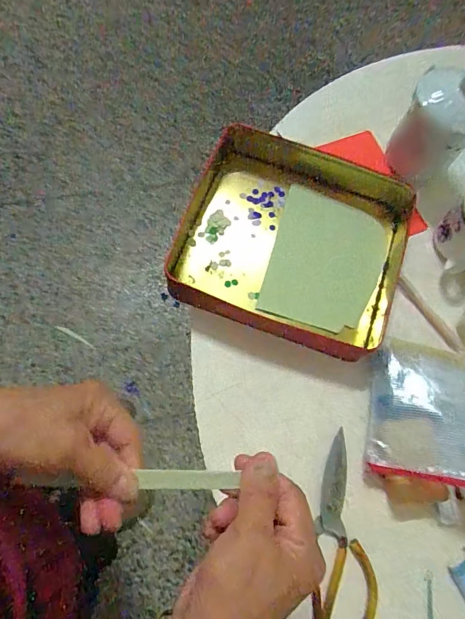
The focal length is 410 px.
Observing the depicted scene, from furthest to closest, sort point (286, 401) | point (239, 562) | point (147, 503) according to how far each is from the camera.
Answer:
point (286, 401), point (147, 503), point (239, 562)

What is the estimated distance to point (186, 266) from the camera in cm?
48.9

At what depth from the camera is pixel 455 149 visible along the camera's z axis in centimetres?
54.3

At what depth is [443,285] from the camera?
541 millimetres

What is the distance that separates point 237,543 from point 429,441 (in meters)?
0.29

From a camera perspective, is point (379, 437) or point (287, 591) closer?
point (287, 591)

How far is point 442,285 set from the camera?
542 mm

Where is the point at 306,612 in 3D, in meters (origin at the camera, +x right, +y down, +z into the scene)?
(0.073, 0.303, 0.410)

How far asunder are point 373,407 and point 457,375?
0.333 feet

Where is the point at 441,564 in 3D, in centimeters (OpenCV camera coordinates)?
(22.2, 27.2, 43.8)

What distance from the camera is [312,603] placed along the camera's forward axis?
416 millimetres

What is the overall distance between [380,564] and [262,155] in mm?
498

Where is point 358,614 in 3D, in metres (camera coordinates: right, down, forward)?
(0.127, 0.308, 0.415)

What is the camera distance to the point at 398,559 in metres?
0.44

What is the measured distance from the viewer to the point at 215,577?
0.23 metres

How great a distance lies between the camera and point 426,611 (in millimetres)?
424

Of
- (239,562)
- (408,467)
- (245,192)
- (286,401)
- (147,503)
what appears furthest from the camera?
(245,192)

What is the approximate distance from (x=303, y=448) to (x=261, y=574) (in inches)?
9.72

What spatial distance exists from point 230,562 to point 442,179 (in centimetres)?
55.4

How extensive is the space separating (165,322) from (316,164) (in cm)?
29.2

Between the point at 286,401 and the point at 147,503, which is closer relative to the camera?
the point at 147,503

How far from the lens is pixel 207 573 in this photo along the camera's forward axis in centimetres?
23.3
